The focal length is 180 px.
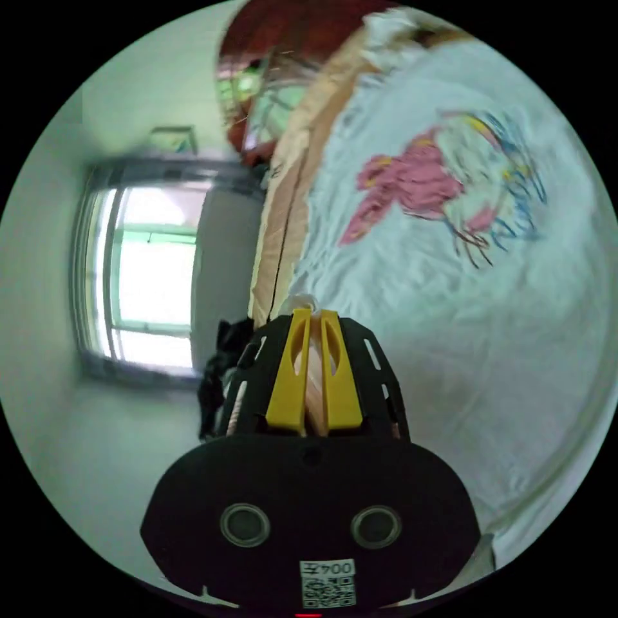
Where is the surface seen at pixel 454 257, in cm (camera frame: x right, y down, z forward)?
(13.3, -5.3, 13.3)

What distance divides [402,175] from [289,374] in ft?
0.906

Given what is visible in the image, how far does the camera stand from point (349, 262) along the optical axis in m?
0.296

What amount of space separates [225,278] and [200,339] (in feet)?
2.754

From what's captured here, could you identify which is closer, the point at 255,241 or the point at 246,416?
the point at 246,416

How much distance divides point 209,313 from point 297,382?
7.568 feet

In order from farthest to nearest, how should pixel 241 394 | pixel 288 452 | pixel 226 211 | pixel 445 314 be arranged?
1. pixel 226 211
2. pixel 445 314
3. pixel 241 394
4. pixel 288 452

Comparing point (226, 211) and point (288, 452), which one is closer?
point (288, 452)

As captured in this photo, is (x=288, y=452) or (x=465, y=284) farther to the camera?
(x=465, y=284)

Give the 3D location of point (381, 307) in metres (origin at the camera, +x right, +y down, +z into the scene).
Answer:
(0.088, -0.010, 0.217)

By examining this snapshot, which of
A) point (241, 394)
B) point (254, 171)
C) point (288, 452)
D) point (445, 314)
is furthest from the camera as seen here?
point (254, 171)

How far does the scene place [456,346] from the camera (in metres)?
0.125

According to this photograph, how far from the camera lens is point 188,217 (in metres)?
1.751

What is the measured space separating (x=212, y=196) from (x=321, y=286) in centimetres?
229.2

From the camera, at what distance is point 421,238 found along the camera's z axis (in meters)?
0.167

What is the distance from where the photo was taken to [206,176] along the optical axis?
5.126ft

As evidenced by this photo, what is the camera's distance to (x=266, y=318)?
84.0cm

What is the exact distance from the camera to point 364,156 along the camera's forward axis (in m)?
0.259

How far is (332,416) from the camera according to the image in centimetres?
6.2

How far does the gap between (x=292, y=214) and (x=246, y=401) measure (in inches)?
29.08

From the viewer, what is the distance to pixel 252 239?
200.8cm

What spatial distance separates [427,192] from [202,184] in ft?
8.325

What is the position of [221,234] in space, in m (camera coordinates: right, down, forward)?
(-1.066, -0.954, 1.883)
